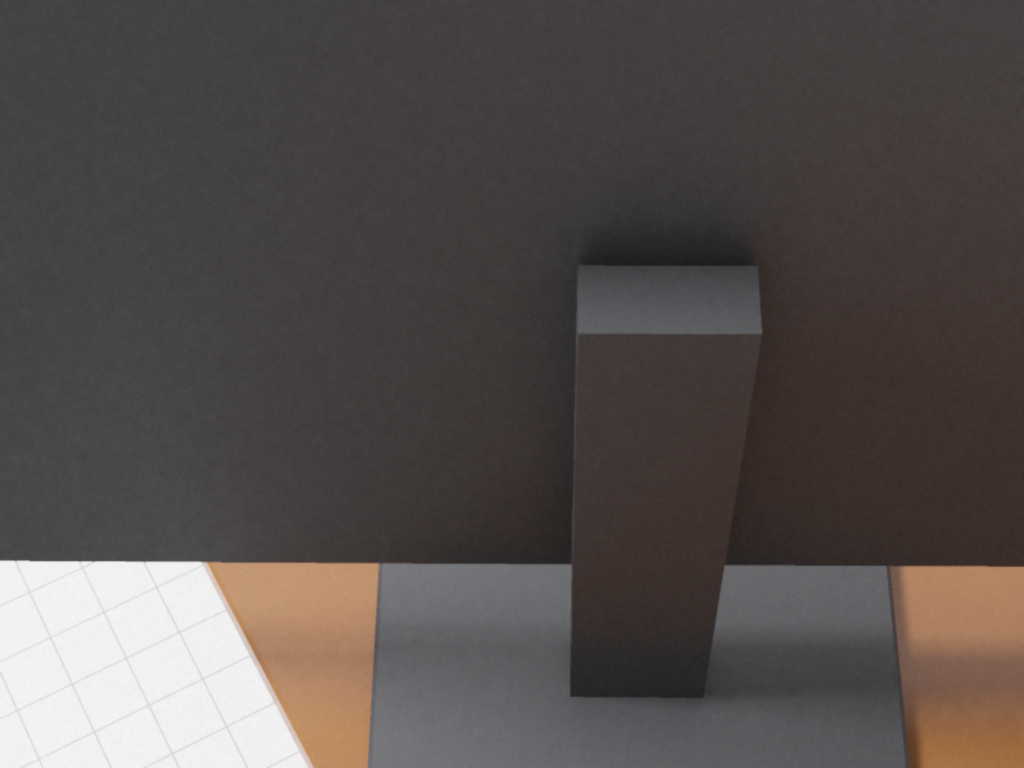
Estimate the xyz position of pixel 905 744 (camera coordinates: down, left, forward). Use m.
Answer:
(0.147, -0.160, 0.816)

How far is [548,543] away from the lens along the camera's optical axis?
2.527 feet

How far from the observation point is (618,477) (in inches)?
26.50

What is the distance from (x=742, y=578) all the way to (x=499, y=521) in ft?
0.483

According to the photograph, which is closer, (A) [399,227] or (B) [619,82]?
(B) [619,82]

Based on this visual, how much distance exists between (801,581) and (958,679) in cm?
7.6

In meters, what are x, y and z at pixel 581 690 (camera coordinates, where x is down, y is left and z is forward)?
(0.126, -0.029, 0.822)

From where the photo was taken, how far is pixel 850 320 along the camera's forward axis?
2.097ft

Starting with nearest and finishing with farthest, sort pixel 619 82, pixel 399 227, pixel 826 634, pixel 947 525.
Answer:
1. pixel 619 82
2. pixel 399 227
3. pixel 947 525
4. pixel 826 634

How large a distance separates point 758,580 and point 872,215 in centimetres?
29.5

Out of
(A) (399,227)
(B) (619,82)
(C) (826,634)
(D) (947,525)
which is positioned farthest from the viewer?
(C) (826,634)

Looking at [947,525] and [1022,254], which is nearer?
[1022,254]

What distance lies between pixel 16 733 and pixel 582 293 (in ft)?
3.772

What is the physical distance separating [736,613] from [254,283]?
31.0cm

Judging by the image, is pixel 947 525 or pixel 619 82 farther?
pixel 947 525

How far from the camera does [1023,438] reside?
0.699m

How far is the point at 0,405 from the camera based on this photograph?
2.265 ft

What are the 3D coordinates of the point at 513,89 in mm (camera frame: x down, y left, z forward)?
(-80, 0, 547)

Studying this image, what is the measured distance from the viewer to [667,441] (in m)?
0.653

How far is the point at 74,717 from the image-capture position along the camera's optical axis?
64.43 inches

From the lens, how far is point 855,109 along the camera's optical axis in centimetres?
55.2

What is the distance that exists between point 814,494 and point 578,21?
0.268 meters

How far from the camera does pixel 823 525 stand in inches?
29.73
